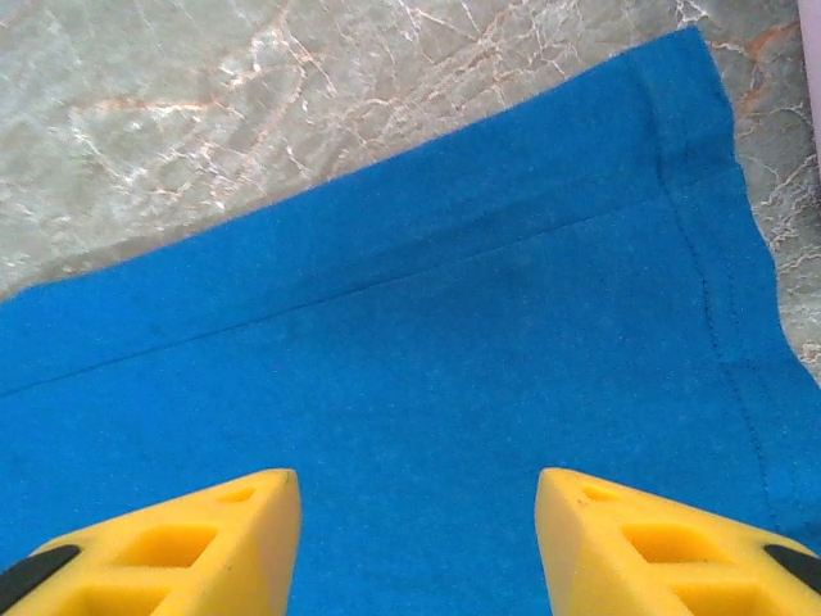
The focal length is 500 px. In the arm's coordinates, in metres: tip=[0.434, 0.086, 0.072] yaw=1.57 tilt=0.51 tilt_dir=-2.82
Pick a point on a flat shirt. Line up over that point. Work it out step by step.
Flat shirt: pixel (423, 321)
Spot straight below the gripper: (448, 433)
Gap right in the image ≈ -0.007 m
Gap up in the image ≈ 0.032 m
Image right, in the arm's axes = (cos(yaw), sin(yaw)) = (cos(1.57), sin(1.57)) = (0.001, 1.000)
Image up, in the arm's axes = (-sin(yaw), cos(yaw)) = (-1.000, 0.001)
Move = gap right × image right + gap up × image up = -0.007 × (0.001, 1.000) + 0.032 × (-1.000, 0.001) = (-0.032, -0.007) m
Goal = tip + move = (0.434, 0.086) + (-0.032, -0.007) = (0.402, 0.079) m
Length of the move = √((-0.032)² + (-0.007)²) = 0.033 m
Lined up before the move (within 0.02 m)? 0.033 ≥ 0.02, so no
